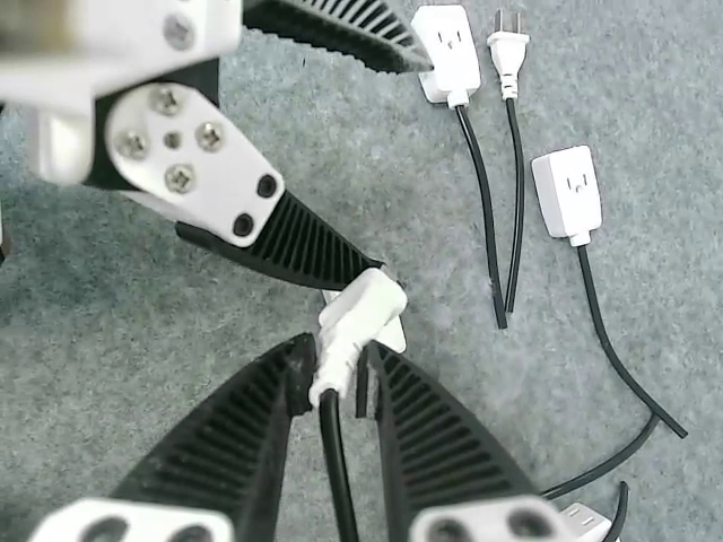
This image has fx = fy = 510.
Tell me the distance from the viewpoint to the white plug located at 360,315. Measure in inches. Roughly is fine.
~6 inches
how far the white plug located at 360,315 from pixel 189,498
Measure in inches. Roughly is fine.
~3 inches
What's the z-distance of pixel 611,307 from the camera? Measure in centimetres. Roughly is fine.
~31 centimetres
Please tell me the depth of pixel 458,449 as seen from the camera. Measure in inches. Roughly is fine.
~4 inches
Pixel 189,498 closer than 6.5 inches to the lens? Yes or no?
Yes
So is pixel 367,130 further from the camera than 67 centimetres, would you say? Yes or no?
No
